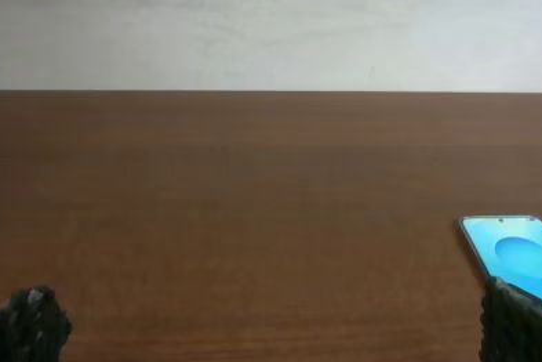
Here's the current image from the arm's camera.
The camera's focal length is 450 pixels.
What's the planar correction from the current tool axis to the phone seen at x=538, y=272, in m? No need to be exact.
0.19 to the right, then 0.15 down
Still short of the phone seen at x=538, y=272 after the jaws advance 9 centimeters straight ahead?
Yes
